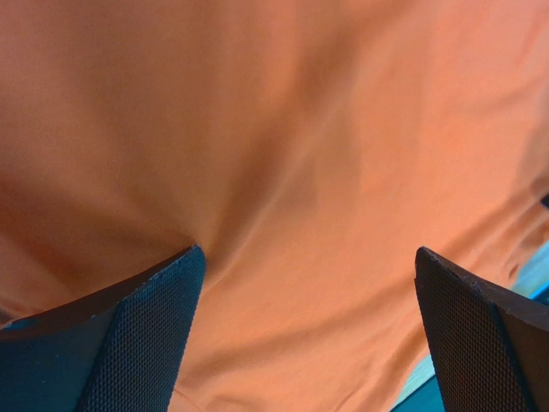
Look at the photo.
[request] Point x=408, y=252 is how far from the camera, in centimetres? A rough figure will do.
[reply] Looks like 24 cm.
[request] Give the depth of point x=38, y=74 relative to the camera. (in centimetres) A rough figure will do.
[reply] 10 cm from the camera.
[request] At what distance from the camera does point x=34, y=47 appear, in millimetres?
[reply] Roughly 101 mm from the viewpoint.
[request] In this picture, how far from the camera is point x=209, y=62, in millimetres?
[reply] Close to 125 mm.
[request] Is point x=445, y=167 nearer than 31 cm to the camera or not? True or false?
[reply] True
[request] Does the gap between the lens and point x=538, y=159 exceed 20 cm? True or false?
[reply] True
